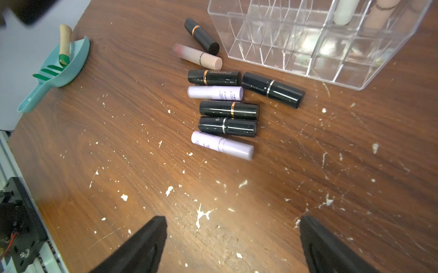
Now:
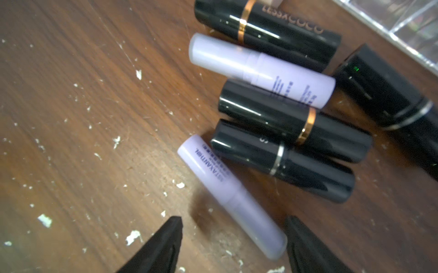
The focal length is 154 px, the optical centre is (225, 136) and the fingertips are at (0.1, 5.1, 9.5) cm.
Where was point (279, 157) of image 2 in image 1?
[223, 123]
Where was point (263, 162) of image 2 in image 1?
[220, 128]
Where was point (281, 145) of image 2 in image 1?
[224, 118]
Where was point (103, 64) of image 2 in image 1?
[154, 112]
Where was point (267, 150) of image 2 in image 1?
[219, 122]
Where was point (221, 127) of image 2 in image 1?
[202, 118]
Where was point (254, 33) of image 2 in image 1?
[209, 80]
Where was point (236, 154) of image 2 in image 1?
[210, 128]
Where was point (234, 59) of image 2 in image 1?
[204, 91]
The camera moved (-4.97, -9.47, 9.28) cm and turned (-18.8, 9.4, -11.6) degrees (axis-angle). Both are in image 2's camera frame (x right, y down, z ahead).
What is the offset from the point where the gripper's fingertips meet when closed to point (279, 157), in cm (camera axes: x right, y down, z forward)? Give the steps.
Match in image 1: (223, 123)
Lens distortion: small
With the camera's turn undone = (223, 123) rotated by (18.8, -9.4, 11.6) degrees = (205, 65)
Disparity in y = 65 - 157 = -92 px
Pixels from centre = 65 - 136 = -71 px
Depth = (focal length * move down - pixels from centre * move ahead) / disparity = (154 * (-9.47) - (-71) * 9.28) / (-92) = (-1458.38 - (-658.88)) / (-92) = -799.5 / (-92) = 8.7 cm
Right of the camera = (x - centre x) * depth / focal length = (279 - 225) * 8.7 / 154 = 3.1 cm
Down from the camera = (y - centre y) * depth / focal length = (157 - 136) * 8.7 / 154 = 1.2 cm
Offset = (right, down, depth) - fingertips = (3.1, 1.2, 8.7) - (0.1, 5.1, 9.5) = (3.0, -3.9, -0.8) cm
Between the fingers? no
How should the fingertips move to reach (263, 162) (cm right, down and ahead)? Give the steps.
Match in image 1: (220, 128)
Lens distortion: small
With the camera's turn undone = (220, 128) rotated by (18.8, -9.4, 11.6) degrees = (200, 70)
Disparity in y = 70 - 162 = -92 px
Pixels from centre = 70 - 136 = -66 px
Depth = (focal length * move down - pixels from centre * move ahead) / disparity = (154 * (-9.47) - (-66) * 9.28) / (-92) = (-1458.38 - (-612.48)) / (-92) = -845.9 / (-92) = 9.2 cm
Right of the camera: about 2.2 cm
Down from the camera: about 1.4 cm
Offset = (right, down, depth) - fingertips = (2.2, 1.4, 9.2) - (0.1, 5.1, 9.5) = (2.1, -3.7, -0.3) cm
Between the fingers? no
